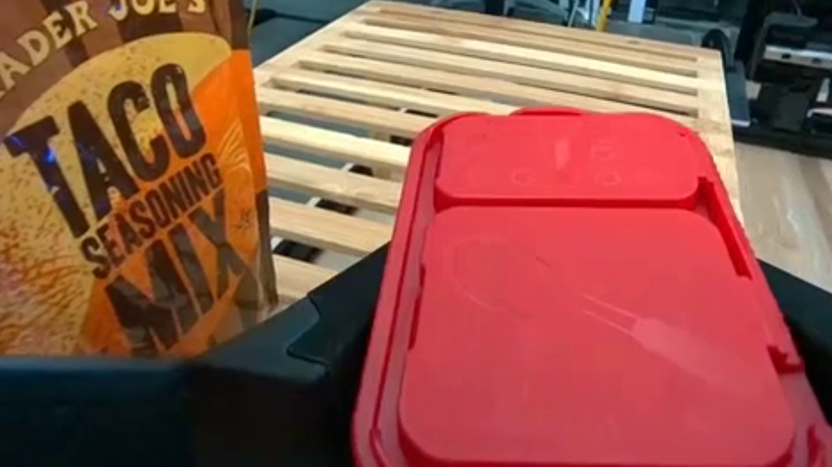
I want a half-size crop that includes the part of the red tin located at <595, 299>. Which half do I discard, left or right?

left

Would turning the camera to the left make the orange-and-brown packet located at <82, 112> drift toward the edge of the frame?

no

